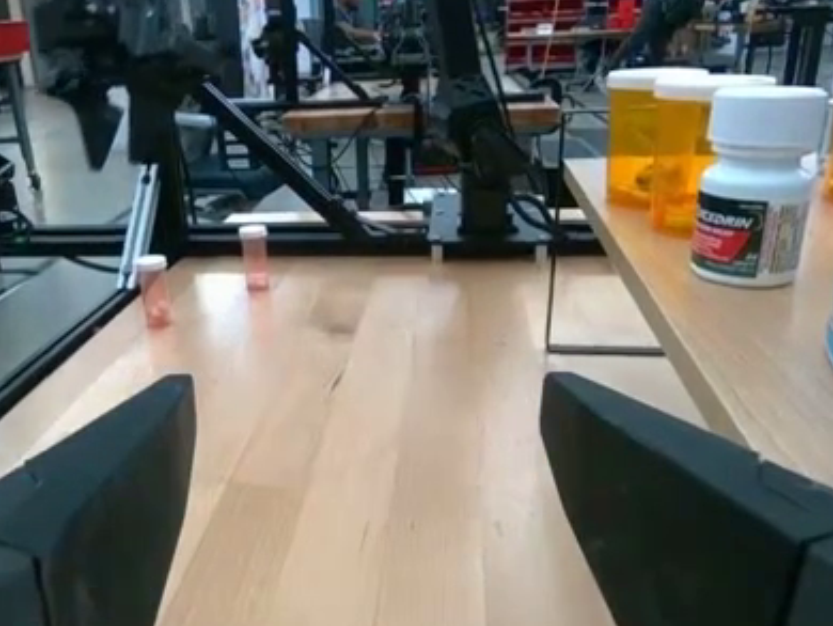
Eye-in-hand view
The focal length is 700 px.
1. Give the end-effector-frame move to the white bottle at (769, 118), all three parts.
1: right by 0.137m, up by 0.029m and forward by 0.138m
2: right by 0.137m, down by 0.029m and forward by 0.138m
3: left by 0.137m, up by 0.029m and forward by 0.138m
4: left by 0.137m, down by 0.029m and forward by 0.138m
1
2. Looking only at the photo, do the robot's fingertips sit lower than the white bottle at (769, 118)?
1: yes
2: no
1
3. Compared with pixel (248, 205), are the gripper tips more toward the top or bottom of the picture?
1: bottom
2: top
1
